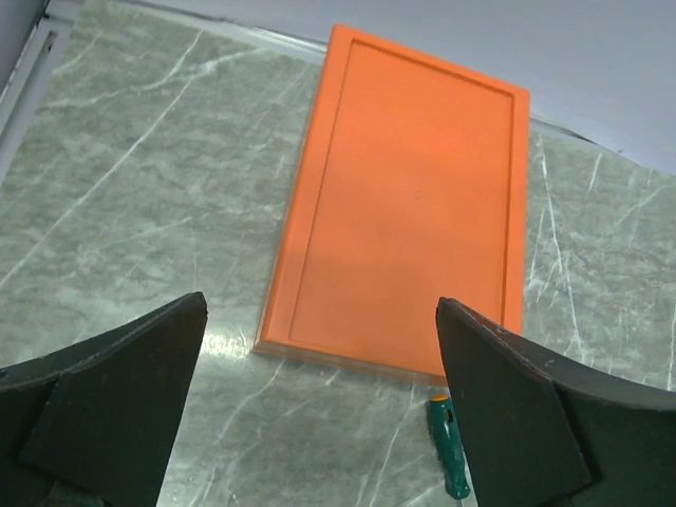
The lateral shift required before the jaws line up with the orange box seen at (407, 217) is 2.0 inches to the right.
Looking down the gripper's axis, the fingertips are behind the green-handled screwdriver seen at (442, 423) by 1.5 inches.
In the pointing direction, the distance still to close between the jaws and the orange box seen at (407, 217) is 4.4 inches.
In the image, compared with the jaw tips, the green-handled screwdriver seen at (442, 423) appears lower.
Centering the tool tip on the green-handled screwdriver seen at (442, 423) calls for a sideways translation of 3.9 inches to the right.
